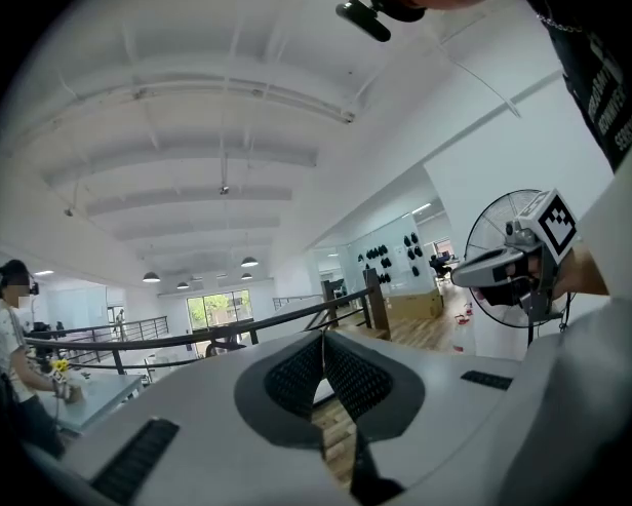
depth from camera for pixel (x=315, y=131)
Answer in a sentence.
The estimated depth of pixel (x=315, y=131) from the camera is 2.24 meters.

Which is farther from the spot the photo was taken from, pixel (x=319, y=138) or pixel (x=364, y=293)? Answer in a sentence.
Checking pixel (x=319, y=138) against pixel (x=364, y=293), the farther from the camera turns out to be pixel (x=319, y=138).

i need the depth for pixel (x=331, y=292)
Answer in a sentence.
Pixel (x=331, y=292) lies at roughly 3.27 meters from the camera.

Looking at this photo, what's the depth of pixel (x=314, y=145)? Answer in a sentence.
The z-distance from the camera to pixel (x=314, y=145) is 2.54 meters.

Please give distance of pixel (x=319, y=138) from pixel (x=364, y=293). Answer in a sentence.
The distance from pixel (x=319, y=138) to pixel (x=364, y=293) is 2.67 meters.

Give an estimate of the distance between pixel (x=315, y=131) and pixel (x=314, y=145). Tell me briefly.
Straight-line distance, pixel (x=315, y=131) to pixel (x=314, y=145): 0.31 meters.

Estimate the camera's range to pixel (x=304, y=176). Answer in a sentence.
The distance between the lens and pixel (x=304, y=176) is 3.35 meters.

